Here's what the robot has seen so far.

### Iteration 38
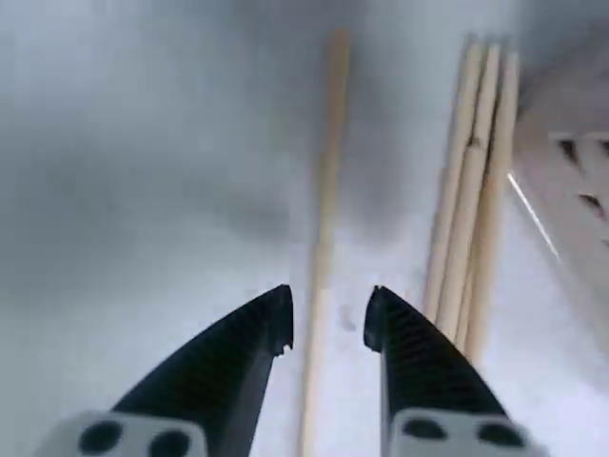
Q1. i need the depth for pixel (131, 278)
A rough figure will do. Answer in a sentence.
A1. The depth is 0.15 m.

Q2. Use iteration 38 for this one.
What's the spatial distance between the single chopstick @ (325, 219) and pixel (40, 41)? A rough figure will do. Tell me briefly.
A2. Best guess: 0.11 m.

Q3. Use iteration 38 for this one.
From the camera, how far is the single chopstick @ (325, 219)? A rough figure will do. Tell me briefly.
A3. Looks like 0.15 m.


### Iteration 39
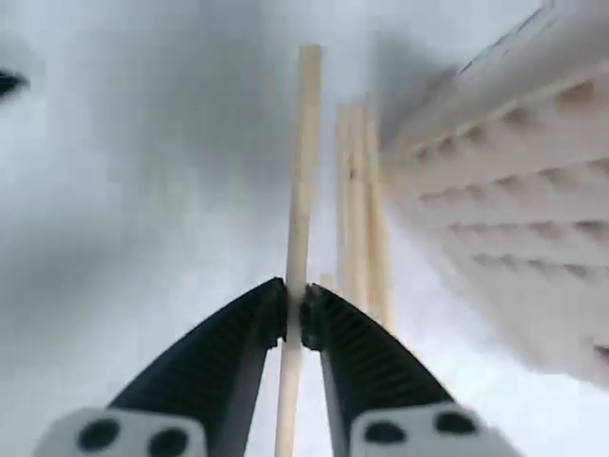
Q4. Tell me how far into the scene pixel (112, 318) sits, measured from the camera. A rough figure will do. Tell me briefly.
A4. Somewhere near 0.17 m.


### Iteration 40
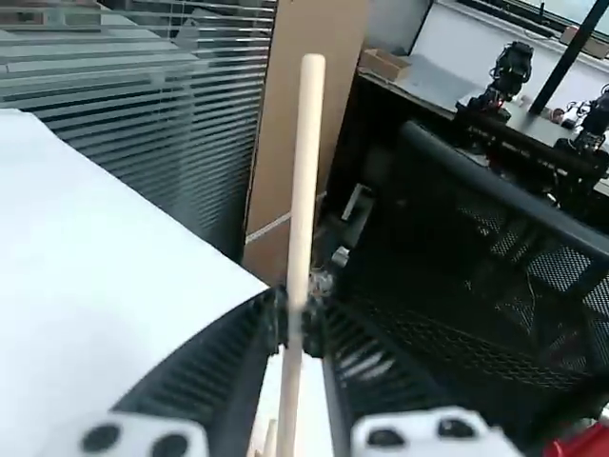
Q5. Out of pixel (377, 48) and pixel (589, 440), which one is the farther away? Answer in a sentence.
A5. Pixel (377, 48) lies farther out.


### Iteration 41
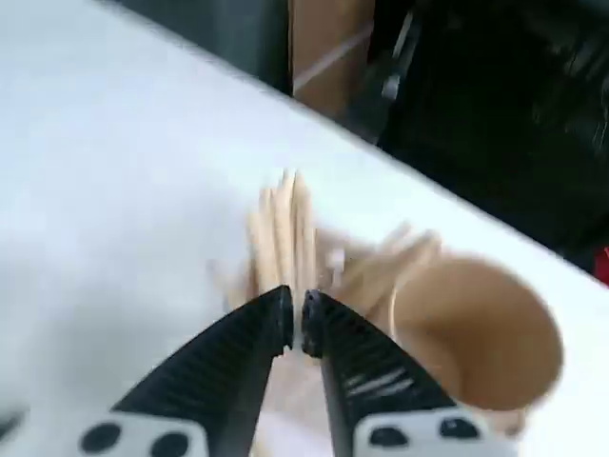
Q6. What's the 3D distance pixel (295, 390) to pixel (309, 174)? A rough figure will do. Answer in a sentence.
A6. That's roughly 0.22 m.


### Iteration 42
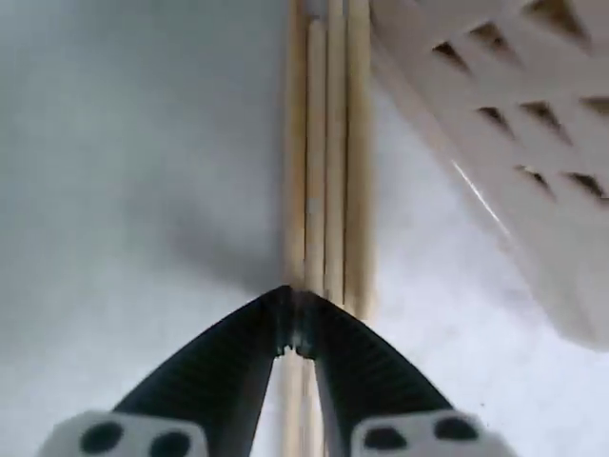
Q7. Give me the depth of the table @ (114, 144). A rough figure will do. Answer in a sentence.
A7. The depth is 0.13 m.

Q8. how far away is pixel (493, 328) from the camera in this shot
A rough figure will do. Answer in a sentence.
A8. Pixel (493, 328) sits about 0.15 m away.

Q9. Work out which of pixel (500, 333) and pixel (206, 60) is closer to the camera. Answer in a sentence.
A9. Pixel (206, 60) is nearer the lens.

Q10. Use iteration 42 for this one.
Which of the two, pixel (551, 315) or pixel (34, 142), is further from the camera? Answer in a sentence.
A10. My answer is pixel (551, 315).

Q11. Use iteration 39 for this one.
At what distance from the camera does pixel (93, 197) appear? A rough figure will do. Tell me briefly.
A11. 0.17 m or so.

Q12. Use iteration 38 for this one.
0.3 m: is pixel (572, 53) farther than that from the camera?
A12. No

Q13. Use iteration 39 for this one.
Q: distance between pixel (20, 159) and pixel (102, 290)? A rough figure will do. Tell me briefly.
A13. About 0.06 m.

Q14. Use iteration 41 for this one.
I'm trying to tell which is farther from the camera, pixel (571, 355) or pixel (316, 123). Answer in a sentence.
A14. Pixel (316, 123) is further.

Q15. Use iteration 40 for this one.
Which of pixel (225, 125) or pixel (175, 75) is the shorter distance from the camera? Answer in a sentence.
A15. Pixel (175, 75) sits closer.

